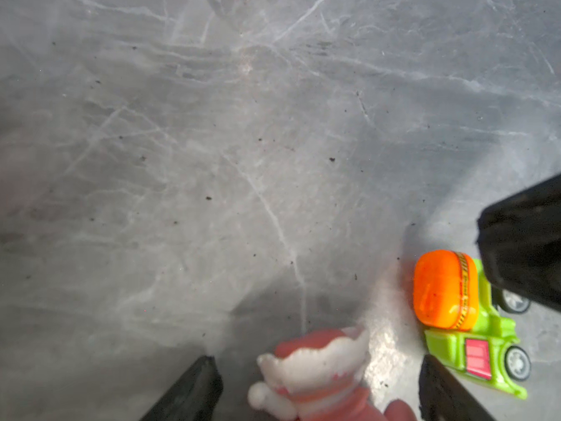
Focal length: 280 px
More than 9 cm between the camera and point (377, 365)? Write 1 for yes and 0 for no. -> 1
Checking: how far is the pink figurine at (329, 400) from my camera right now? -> 8.1 cm
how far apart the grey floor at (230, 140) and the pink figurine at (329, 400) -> 9.9 cm
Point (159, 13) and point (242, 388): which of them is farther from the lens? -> point (159, 13)
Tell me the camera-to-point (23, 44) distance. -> 12.2 cm
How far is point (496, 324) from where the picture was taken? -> 9.8 cm
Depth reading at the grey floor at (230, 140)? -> 12.6 cm
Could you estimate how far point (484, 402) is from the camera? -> 11.5 cm
